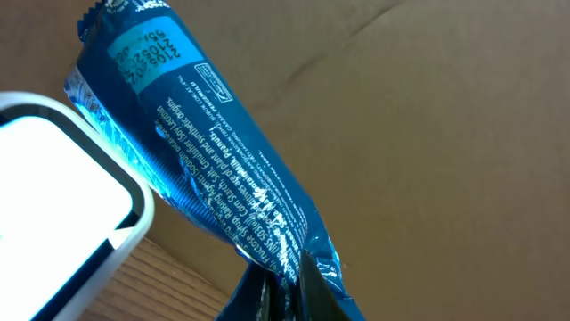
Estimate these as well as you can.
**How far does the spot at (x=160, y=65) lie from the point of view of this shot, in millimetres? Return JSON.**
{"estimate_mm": 82}

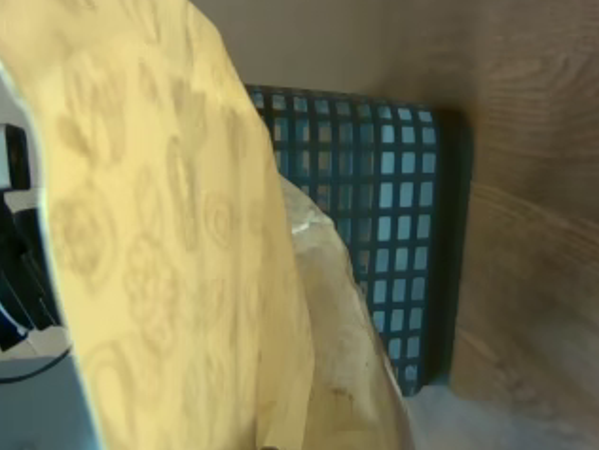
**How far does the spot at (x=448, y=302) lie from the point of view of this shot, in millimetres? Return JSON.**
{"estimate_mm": 713}

